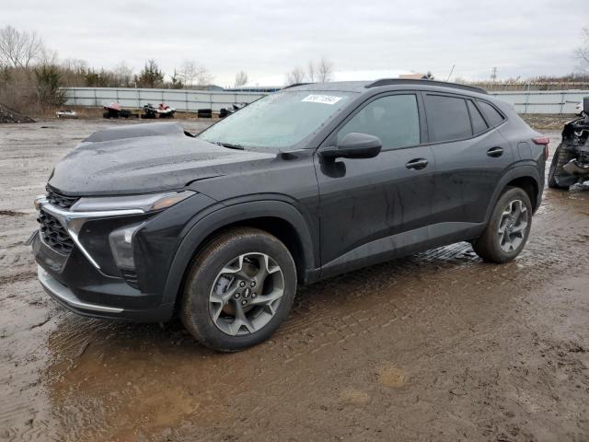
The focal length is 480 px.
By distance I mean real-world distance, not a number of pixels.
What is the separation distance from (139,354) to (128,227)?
3.10ft

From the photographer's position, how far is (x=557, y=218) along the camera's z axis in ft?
22.1

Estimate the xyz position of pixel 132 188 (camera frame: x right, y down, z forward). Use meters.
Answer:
(-0.92, -0.18, 2.71)

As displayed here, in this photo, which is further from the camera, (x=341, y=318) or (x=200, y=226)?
(x=341, y=318)

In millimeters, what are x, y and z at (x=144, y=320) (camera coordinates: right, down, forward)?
(-876, 585, 2809)

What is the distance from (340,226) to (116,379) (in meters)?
1.75

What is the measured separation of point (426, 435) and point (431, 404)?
0.84ft

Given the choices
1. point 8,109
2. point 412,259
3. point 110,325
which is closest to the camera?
point 110,325

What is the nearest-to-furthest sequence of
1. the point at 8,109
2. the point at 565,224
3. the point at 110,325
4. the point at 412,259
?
1. the point at 110,325
2. the point at 412,259
3. the point at 565,224
4. the point at 8,109

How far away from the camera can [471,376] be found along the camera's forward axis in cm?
291

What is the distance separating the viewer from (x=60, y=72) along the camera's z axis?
38.9m

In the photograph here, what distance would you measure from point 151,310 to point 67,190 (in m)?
0.87

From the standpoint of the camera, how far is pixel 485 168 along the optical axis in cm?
436

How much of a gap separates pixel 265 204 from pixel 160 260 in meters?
0.73

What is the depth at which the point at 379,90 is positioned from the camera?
12.5ft

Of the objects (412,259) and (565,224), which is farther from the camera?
(565,224)

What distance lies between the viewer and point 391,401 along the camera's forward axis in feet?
8.73

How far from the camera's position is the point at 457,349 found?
321cm

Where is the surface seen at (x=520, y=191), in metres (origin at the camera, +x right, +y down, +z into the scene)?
(2.24, -0.29, 4.75)

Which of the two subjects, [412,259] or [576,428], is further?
[412,259]

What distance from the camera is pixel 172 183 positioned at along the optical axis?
276cm

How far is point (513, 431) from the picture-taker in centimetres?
245

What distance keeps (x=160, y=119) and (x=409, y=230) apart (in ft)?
94.3
